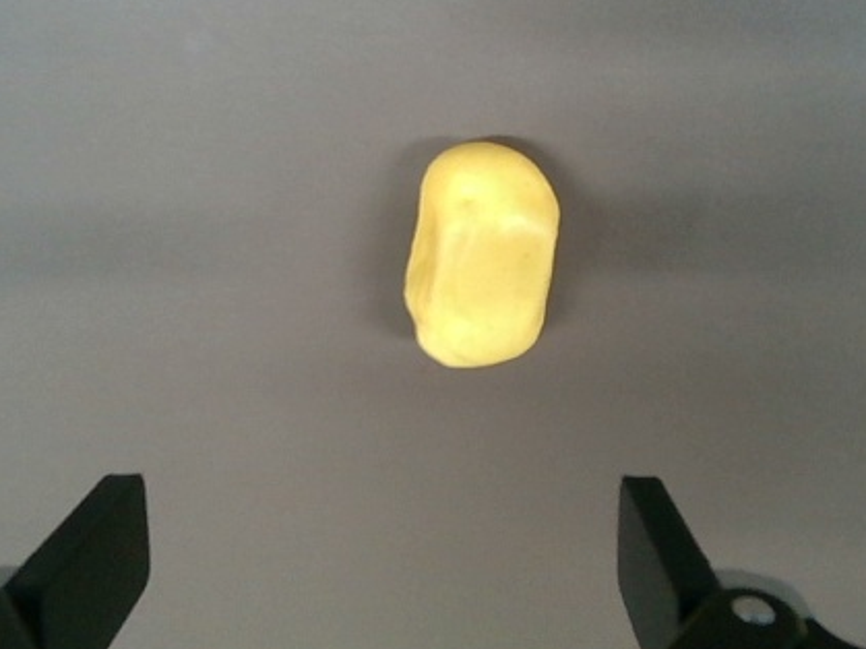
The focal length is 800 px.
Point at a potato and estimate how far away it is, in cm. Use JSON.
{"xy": [484, 255], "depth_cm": 29.6}
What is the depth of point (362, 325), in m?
0.35
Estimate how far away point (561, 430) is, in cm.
36.6
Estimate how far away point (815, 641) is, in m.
0.10
